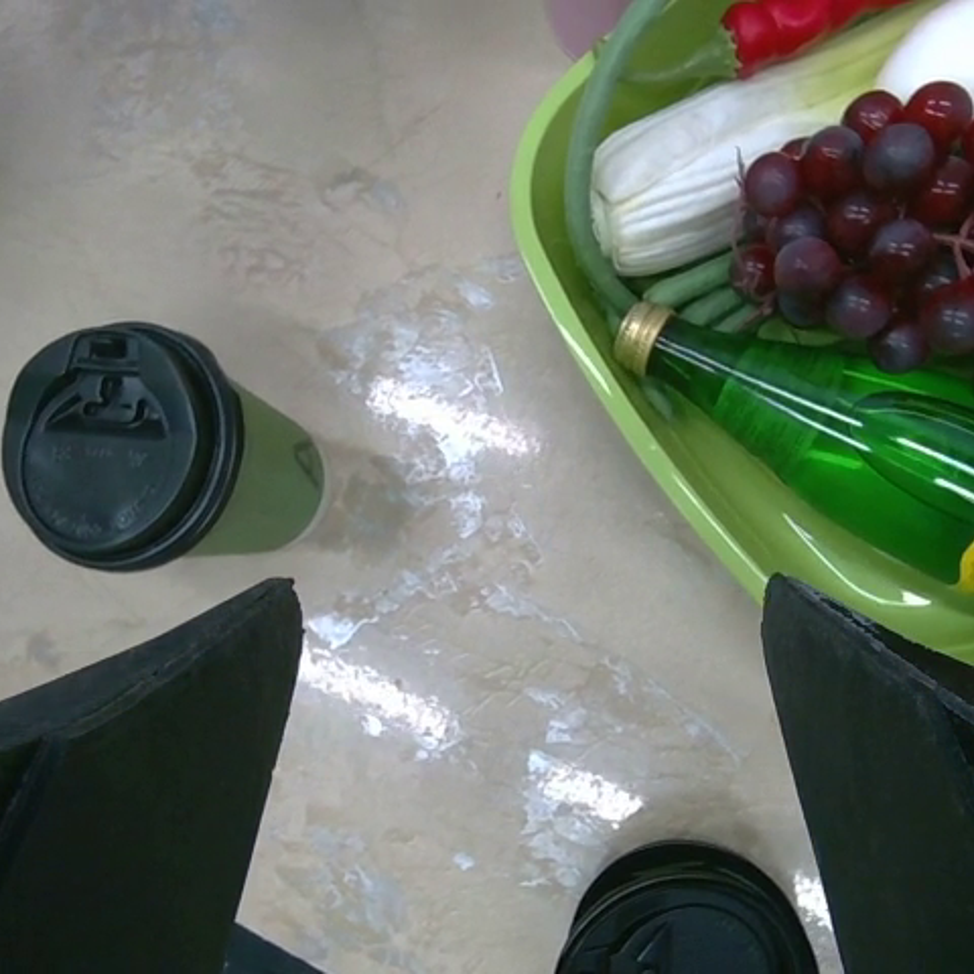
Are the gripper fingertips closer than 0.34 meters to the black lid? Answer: Yes.
